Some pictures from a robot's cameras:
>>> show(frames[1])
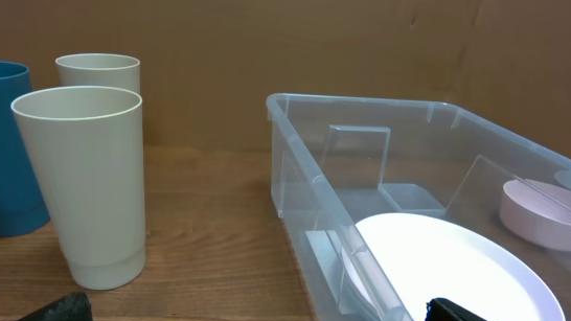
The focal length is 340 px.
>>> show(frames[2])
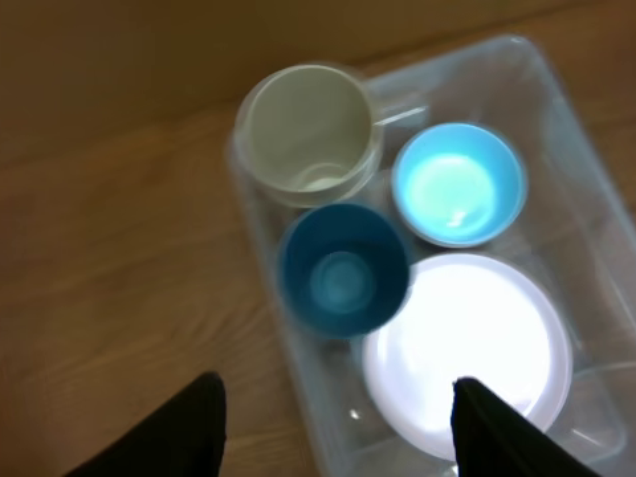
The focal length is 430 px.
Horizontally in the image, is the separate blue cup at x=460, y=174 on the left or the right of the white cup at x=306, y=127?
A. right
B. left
A. right
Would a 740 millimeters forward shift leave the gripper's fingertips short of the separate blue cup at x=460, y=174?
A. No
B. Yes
A. No
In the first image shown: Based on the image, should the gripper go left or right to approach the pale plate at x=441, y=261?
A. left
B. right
B. right
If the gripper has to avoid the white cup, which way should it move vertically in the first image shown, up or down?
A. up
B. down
B. down
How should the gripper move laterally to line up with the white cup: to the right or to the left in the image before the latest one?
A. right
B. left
B. left
